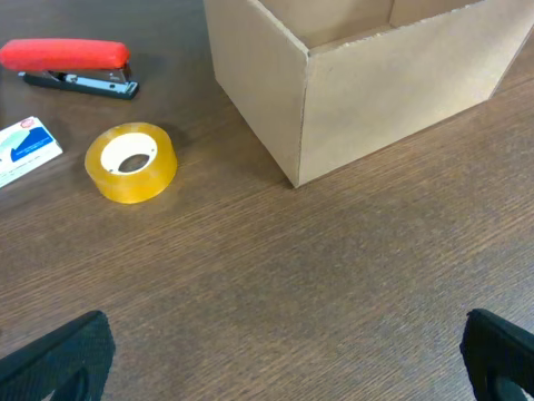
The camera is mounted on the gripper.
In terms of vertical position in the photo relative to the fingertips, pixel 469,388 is further down.
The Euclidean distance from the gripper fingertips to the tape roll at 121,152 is 20cm.
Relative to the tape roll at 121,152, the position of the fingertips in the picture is lower.
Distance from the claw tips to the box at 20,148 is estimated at 24cm.
